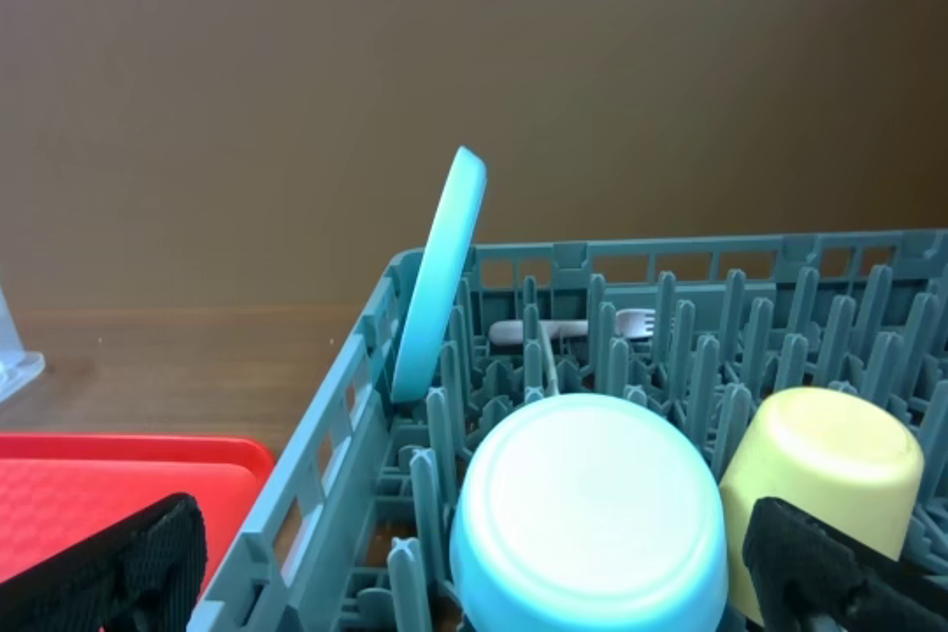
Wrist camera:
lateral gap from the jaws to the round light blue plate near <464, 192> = left 0.8 centimeters
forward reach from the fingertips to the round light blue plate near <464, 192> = 25.4 centimeters
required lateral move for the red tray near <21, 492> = left
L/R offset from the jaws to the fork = right 13.4 centimeters
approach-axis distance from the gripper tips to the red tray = 22.6 centimeters
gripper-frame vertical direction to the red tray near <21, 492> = down
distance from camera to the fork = 49.2 centimeters
